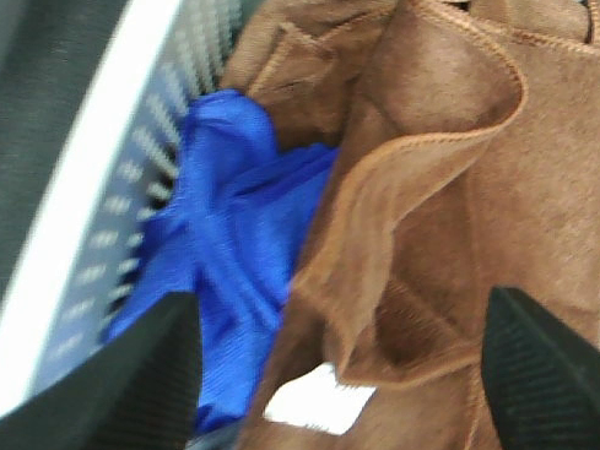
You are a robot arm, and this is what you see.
What's the sideways correction so the jaws line up with the towel @ (465, 188)? Round it. Write numbers in words.

two inches right

What advance is still needed to bring the fingertips level with the blue cloth @ (232, 238)? Round it. Write numbers in words.

four inches

Depth to the tag @ (318, 405), please. Round it. Write numbers in words.

eight inches

is the blue cloth @ (232, 238) on the gripper's right side
Answer yes or no.

no

Estimate how much forward motion is left before the fingertips come level with the towel @ (465, 188). Round it. Write numbers in words.

five inches

